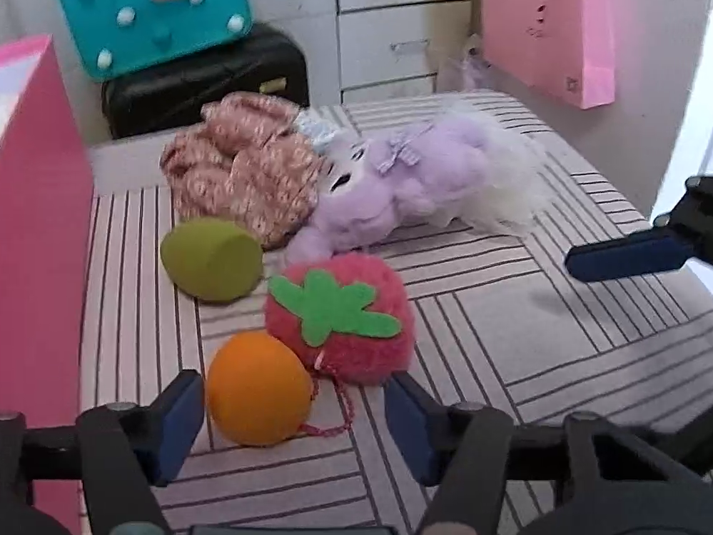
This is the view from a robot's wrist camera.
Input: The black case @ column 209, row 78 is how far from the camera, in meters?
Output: 0.827 meters
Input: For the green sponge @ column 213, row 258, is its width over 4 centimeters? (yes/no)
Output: yes
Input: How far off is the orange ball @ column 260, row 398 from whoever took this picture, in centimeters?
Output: 19.2 centimeters
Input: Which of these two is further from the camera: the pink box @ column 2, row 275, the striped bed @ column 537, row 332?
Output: the striped bed
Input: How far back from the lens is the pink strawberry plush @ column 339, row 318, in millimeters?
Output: 209 millimeters
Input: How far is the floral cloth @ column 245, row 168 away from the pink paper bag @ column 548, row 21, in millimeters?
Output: 759 millimeters
